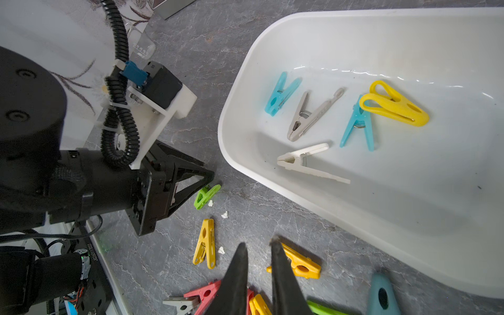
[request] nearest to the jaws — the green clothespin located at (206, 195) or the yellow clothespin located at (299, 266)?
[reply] The yellow clothespin is nearer.
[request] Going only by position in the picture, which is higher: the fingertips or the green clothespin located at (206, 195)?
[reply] The green clothespin located at (206, 195) is higher in the picture.
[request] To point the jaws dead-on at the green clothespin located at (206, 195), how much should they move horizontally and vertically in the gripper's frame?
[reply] It's 0.069 m left and 0.074 m down.
